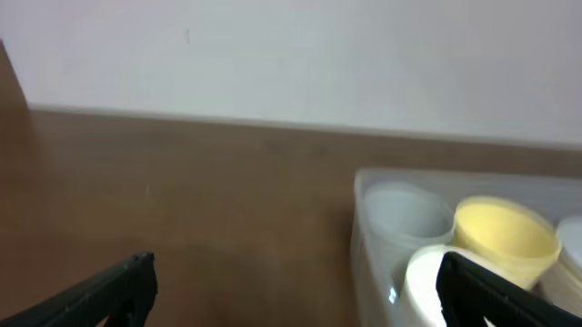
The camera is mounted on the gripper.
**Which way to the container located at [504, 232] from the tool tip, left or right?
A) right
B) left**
A

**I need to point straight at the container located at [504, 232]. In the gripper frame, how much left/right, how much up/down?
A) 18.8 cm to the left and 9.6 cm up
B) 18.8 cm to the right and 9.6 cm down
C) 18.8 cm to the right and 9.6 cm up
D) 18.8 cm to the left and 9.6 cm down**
B

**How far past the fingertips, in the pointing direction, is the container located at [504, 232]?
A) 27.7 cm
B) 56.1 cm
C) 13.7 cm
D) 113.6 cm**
C

